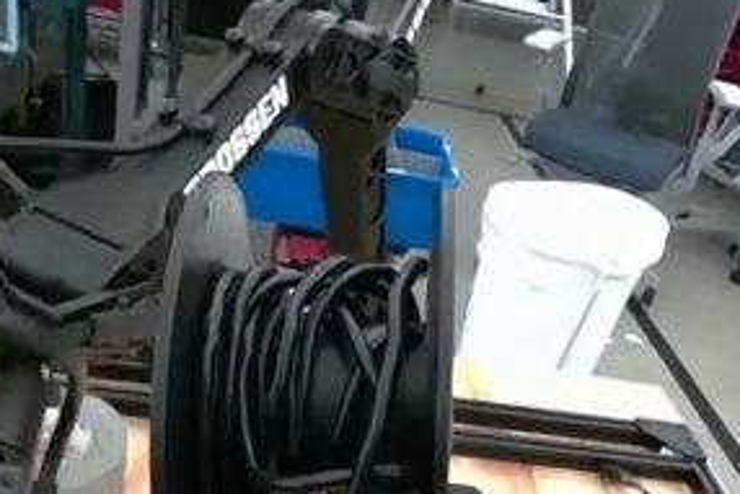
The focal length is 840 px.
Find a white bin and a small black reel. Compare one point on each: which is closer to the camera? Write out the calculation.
White bin: at (570, 247), depth ~ 185.2 cm
Small black reel: at (301, 409), depth ~ 12.4 cm
Compare the depths: 12.4 < 185.2
Closer to the camera: small black reel
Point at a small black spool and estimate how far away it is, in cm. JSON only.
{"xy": [213, 234], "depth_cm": 13.2}
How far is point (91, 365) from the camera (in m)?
0.797
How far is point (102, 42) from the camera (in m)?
2.733
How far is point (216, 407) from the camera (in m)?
0.123
